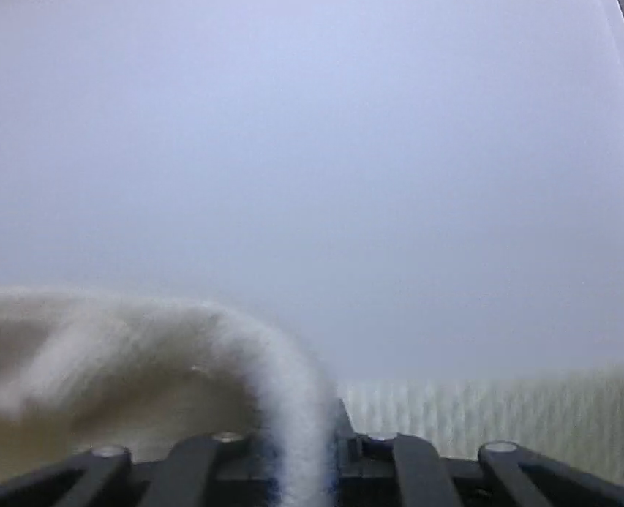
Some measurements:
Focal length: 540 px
[request] At what distance from the camera does point (343,213) appear? Report lengths in metres.
[reply] ~1.48 m.
[request] I want to know how far point (342,278) is from the camera. Report lengths in metres.
[reply] ~1.44 m.
[request] Which is nearer to us in this shot, point (423,399) or point (393,147)?
[reply] Point (423,399).
[request] In this picture, how far from the camera is point (157,6)? Report lengths in metres.
[reply] ~1.67 m.
[request] From point (343,213), how far is point (342,278)? Report lengths in metres.
[reply] ~0.18 m.
